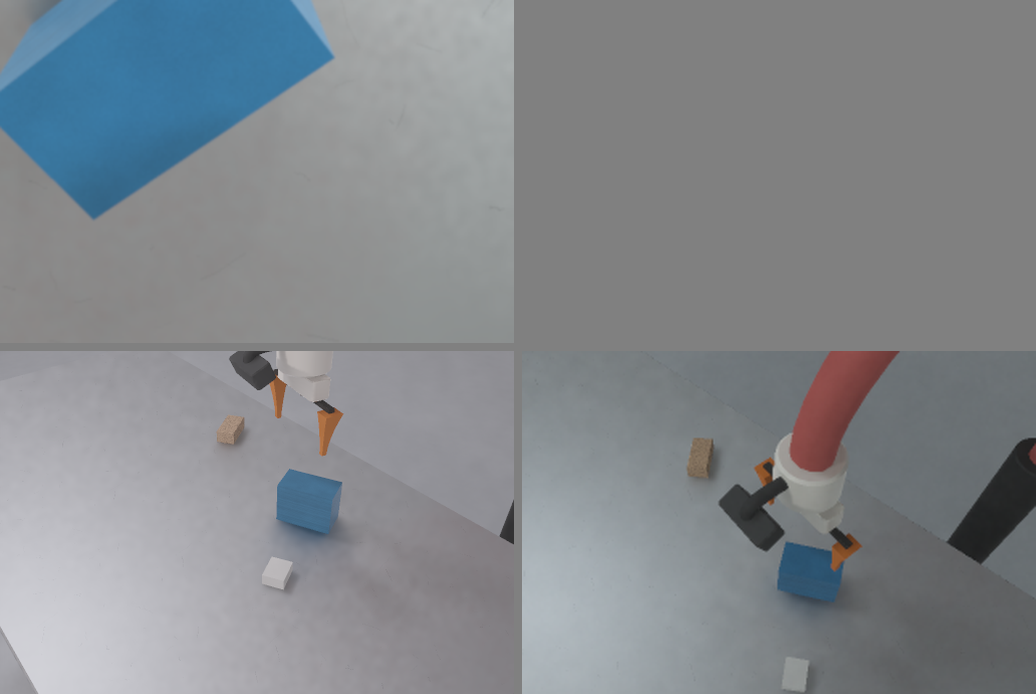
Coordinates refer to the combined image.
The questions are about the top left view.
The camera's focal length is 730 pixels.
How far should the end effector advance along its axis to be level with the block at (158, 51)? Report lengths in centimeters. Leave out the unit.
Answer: 7.7
